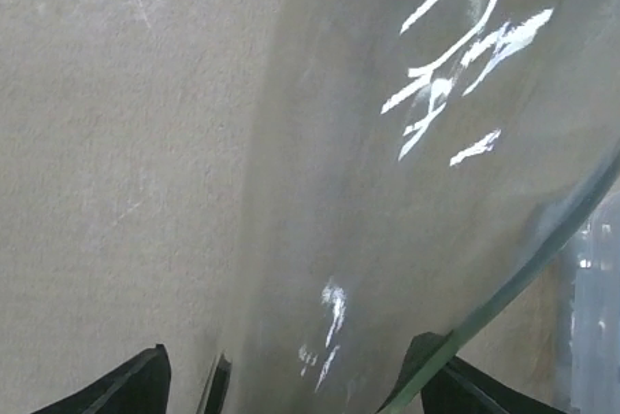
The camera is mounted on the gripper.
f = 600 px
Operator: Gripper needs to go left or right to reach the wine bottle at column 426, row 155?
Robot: right
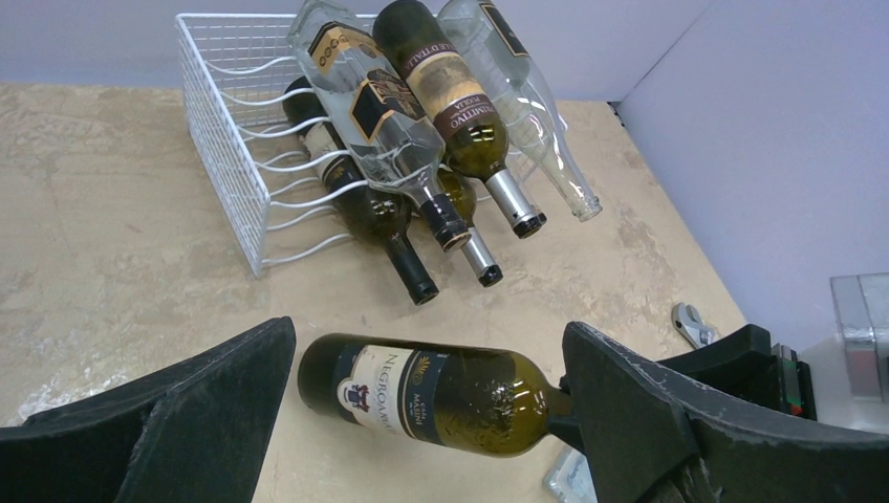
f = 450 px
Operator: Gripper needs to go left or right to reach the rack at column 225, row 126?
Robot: left
